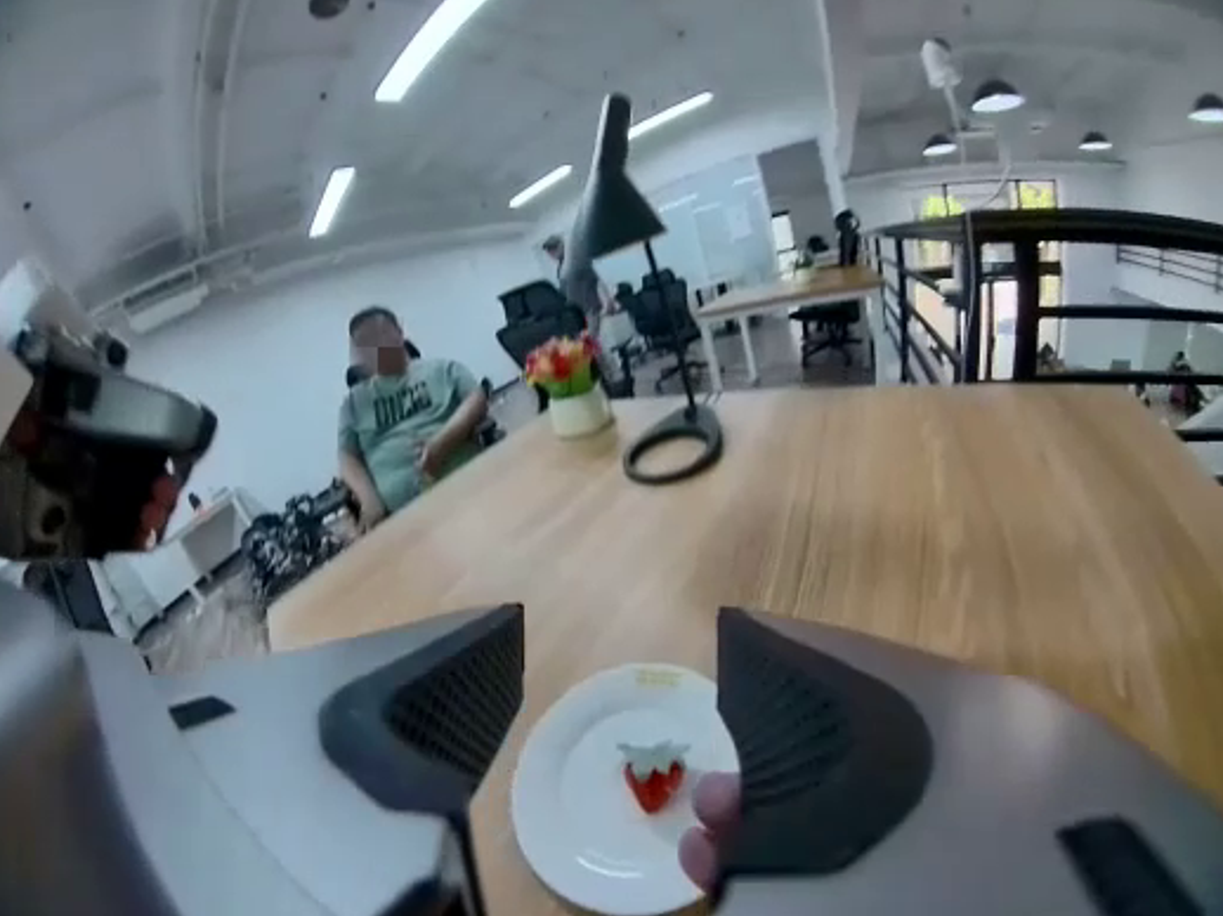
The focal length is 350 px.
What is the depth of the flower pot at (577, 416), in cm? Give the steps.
Real span ≈ 12.0 cm
Opposite edges: (550, 422), (607, 406)
Span in the image = √((607 − 550)² + (422 − 406)²) = 59 px
Distance = focal length × real span / span in the image = 350 × 12.0 / 59 = 71.2 cm
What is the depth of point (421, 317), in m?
4.816
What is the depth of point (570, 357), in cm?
61.5
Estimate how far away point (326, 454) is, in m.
3.860
